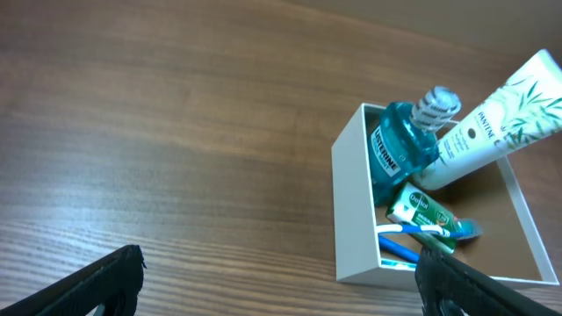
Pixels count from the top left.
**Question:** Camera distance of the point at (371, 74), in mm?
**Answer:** 525 mm

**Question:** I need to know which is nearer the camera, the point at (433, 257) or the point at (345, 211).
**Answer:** the point at (433, 257)

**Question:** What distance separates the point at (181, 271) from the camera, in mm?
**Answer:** 301 mm

